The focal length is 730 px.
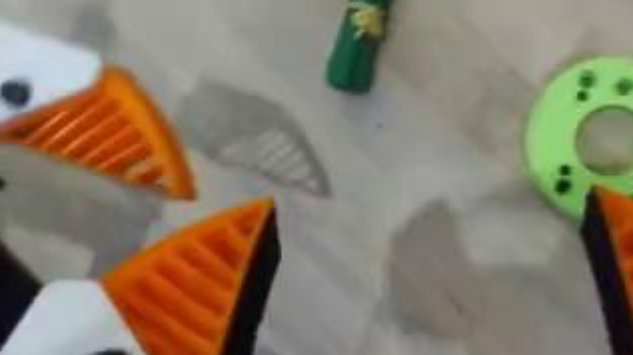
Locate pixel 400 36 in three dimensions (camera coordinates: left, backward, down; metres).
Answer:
(-0.049, -0.418, -0.081)

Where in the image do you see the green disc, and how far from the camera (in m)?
(616, 138), 0.381 m

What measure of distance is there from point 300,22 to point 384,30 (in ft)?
0.171

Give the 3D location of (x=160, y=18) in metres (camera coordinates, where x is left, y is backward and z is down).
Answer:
(0.093, -0.460, -0.097)

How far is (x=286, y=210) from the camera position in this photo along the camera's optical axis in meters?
0.439

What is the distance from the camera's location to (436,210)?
1.354ft

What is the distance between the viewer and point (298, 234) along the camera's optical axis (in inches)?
17.22

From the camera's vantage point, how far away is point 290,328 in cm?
44.0

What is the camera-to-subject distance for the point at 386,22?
0.417 m

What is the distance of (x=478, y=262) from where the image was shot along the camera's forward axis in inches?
15.98

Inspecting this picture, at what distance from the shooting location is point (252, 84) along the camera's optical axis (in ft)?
1.457

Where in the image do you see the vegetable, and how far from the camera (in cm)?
[372, 0], 40.3 cm

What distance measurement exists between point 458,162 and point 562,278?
8.7 cm

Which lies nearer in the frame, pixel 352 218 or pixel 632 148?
pixel 632 148

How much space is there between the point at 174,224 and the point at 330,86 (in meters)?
0.134

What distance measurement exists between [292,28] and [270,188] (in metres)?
0.096

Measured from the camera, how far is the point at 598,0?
0.385m

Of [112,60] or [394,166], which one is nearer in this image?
[394,166]

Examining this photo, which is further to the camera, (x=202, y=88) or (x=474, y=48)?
(x=202, y=88)
